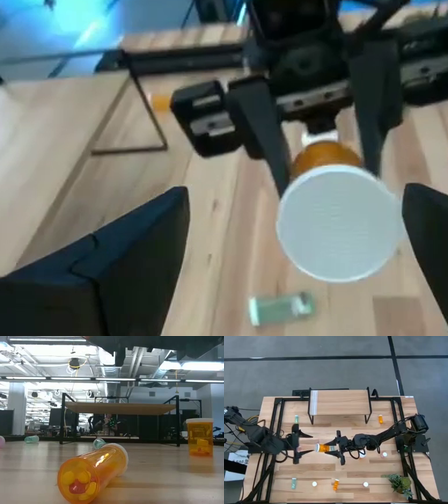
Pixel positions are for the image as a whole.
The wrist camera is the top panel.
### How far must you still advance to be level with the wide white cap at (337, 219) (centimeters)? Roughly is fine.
2

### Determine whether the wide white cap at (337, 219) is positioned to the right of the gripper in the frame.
Yes.

